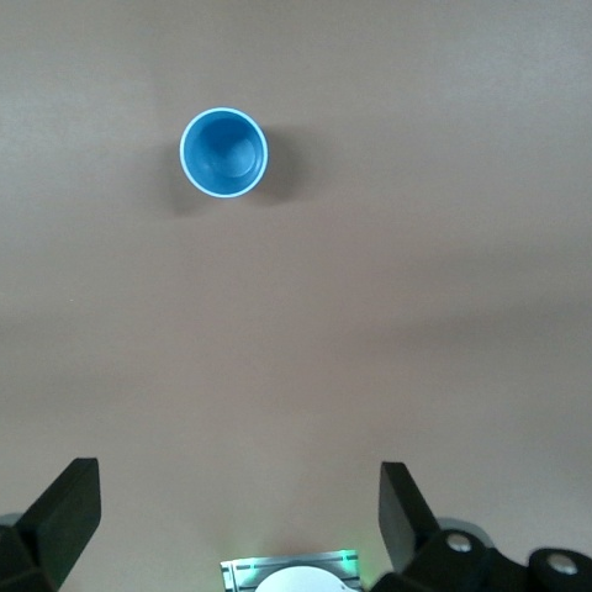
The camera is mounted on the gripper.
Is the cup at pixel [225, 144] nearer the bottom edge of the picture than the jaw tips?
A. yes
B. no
B.

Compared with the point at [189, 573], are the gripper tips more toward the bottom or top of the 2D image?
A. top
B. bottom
A.

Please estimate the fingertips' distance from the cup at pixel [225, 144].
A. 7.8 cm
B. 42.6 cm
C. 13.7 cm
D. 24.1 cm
B.

